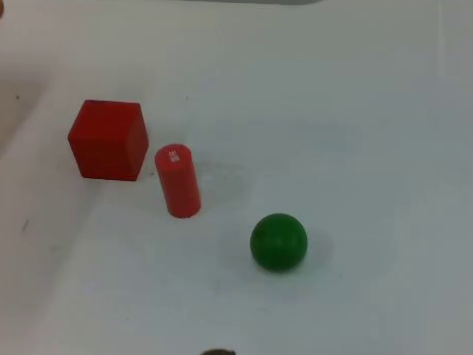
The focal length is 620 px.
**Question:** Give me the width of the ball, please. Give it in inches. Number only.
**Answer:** 1.6

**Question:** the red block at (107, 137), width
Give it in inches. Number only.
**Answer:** 2.8

